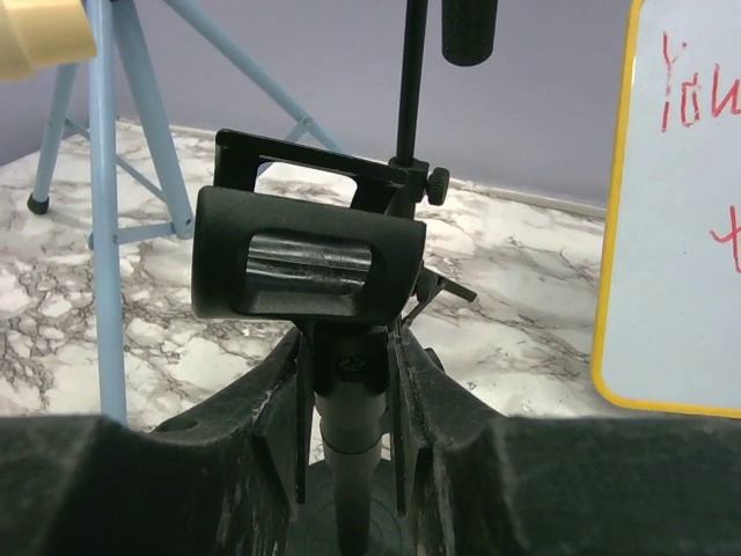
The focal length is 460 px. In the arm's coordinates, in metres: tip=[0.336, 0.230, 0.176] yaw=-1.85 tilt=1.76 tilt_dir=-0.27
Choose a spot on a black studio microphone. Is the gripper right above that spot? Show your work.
Black studio microphone: pixel (469, 20)
Going straight down, the gripper lands at: (356, 340)
Gap right in the image ≈ 0.069 m
Gap up in the image ≈ 0.249 m
Image right, in the arm's axes = (cos(yaw), sin(yaw)) = (cos(-1.85), sin(-1.85)) = (-0.276, -0.961)
Image up, in the arm's axes = (-sin(yaw), cos(yaw)) = (0.961, -0.276)
Move = gap right × image right + gap up × image up = 0.069 × (-0.276, -0.961) + 0.249 × (0.961, -0.276) = (0.220, -0.135) m
New position = tip + move = (0.336, 0.230) + (0.220, -0.135) = (0.556, 0.095) m
Distance to move = √(0.220² + (-0.135)²) = 0.258 m
Lined up (within 0.02 m)? 0.258 ≥ 0.02, so no
